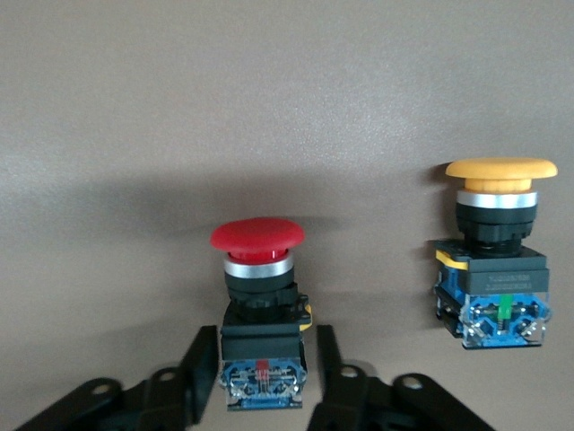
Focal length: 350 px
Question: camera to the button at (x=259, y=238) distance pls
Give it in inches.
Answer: Roughly 5.2 in from the viewpoint.

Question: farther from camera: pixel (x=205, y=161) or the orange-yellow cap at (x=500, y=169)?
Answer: The farther one is pixel (x=205, y=161).

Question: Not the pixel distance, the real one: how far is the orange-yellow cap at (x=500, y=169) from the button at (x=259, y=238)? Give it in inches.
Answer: About 3.8 in, straight-line.

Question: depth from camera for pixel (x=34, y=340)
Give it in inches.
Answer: Around 6.6 in.

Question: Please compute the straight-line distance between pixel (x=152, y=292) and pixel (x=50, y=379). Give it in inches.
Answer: About 2.7 in apart.

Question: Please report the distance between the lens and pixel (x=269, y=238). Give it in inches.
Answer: That's 5.2 in.

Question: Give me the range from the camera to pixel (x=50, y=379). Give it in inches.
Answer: Depth: 6.7 in.

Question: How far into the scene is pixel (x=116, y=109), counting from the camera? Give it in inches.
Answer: 6.0 in.

